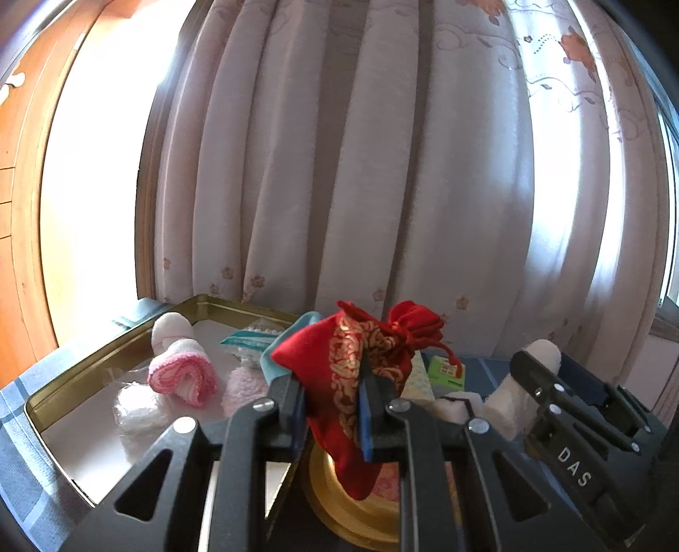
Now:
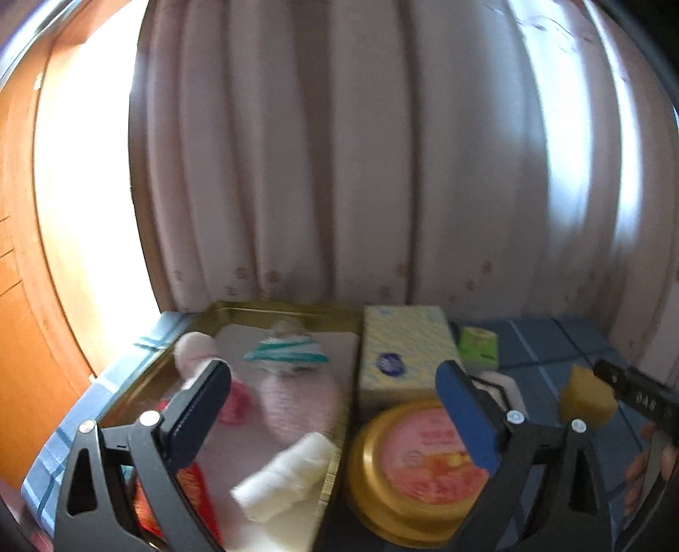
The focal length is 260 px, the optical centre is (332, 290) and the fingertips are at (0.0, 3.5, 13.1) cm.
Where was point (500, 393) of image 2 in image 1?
[465, 404]
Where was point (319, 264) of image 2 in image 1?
[302, 278]
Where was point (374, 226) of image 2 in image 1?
[360, 249]
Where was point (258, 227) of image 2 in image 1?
[253, 232]
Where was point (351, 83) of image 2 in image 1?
[363, 115]
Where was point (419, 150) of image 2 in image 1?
[413, 185]
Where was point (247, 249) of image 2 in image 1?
[237, 251]
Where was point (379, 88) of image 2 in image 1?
[387, 123]
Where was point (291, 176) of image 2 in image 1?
[292, 190]
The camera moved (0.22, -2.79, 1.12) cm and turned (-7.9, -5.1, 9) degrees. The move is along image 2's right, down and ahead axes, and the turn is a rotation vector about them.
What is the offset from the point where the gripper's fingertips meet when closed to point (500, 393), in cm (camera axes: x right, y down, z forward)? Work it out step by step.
In image 1: (465, 404)
Lens distortion: too large to triangulate
Depth by eye ≈ 14.1 cm
Right of the camera ≈ 11.6 cm
Down from the camera ≈ 7.1 cm
Offset = (right, down, depth) − fingertips = (11.6, 7.1, 14.1) − (0.0, 3.5, 13.1) = (11.6, 3.6, 1.0) cm
Between the fingers? no
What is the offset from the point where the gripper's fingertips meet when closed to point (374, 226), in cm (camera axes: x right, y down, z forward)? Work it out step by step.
In image 1: (360, 249)
Lens distortion: too large to triangulate
Depth by eye ≈ 29.7 cm
Right of the camera ≈ 5.0 cm
Down from the camera ≈ -7.5 cm
Offset = (right, down, depth) − fingertips = (5.0, -7.5, 29.7) − (0.0, 3.5, 13.1) = (5.0, -11.0, 16.6) cm
Between the fingers? no
